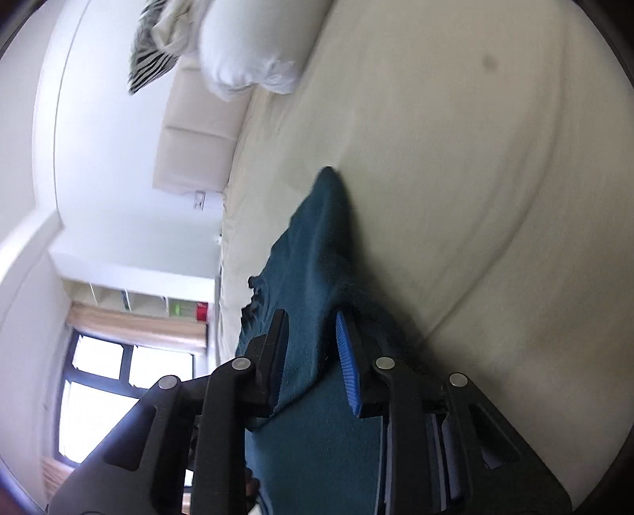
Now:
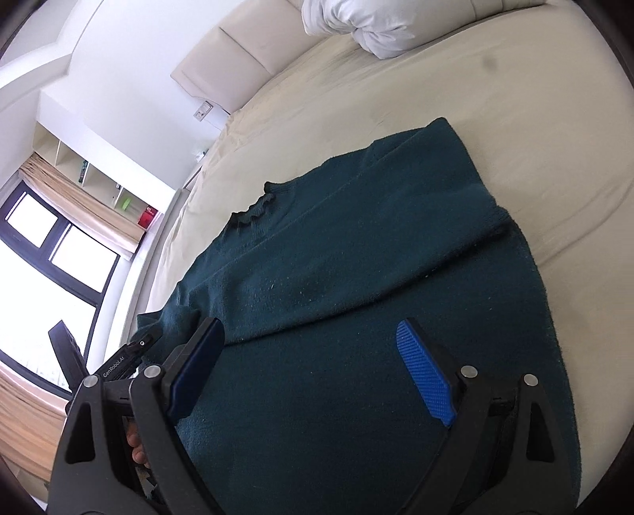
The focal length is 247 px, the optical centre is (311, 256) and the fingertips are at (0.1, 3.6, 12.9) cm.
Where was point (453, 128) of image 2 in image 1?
[335, 179]
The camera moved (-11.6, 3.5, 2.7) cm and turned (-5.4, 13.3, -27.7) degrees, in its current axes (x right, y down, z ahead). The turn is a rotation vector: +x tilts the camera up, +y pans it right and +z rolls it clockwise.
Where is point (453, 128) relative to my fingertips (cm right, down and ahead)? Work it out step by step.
In image 1: (335, 179)
Lens distortion: too large to triangulate
Depth: about 16.7 cm
Right of the camera: about 12.3 cm
Down from the camera: about -11.0 cm
Offset = (right, down, depth) - fingertips = (12.3, -11.0, 16.7) - (0.1, 3.6, 12.9) = (12.2, -14.6, 3.8) cm
Between the fingers? no
